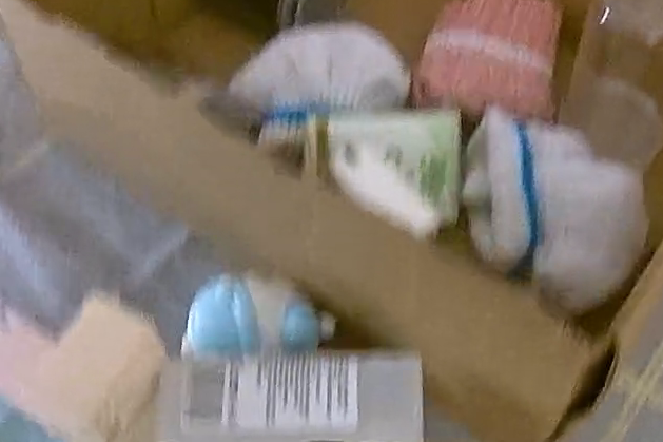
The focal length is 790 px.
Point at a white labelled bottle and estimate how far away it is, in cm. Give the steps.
Position in the image: (294, 398)
Edges: (154, 408), (423, 396)
Apparent span = sqrt((423 - 154)^2 + (408 - 396)^2) = 269 px
True span: about 8.3 cm
Distance = focal length * true span / apparent span = 790 * 8.3 / 269 = 24.4 cm
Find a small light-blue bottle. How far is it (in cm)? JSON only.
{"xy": [252, 319], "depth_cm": 27.0}
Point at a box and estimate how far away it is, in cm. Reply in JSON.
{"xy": [104, 108], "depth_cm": 28.7}
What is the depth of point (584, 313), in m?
0.302
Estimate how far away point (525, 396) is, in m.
0.225
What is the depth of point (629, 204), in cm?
29.7
